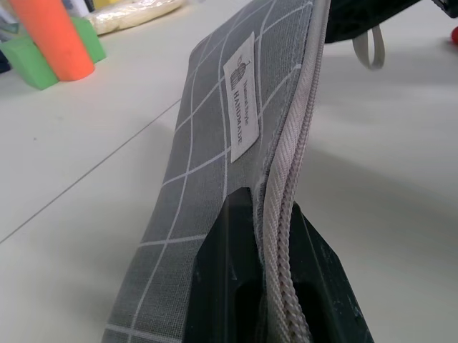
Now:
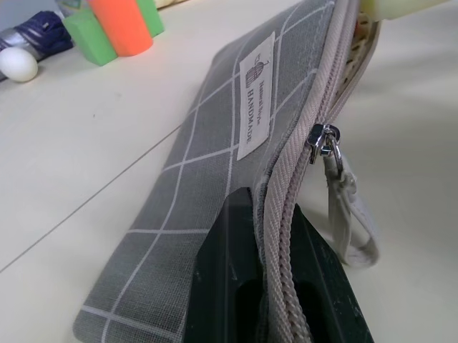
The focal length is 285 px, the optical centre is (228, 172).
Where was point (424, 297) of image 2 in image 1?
hidden
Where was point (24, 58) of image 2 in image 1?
out of view
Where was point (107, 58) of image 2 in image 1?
[48, 82]
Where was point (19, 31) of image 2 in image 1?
out of view
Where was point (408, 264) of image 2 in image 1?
hidden
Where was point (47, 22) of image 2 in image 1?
out of view
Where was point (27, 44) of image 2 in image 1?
out of view
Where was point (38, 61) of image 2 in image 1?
out of view
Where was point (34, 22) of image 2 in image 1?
out of view
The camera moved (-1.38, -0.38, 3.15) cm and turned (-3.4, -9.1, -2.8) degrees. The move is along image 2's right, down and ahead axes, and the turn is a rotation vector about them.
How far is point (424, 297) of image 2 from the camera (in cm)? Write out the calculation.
Match in image 1: hidden, so can't triangulate
Depth: about 9.7 cm
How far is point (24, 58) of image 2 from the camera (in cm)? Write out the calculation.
Match in image 1: out of view, so can't triangulate
Depth: about 37.7 cm
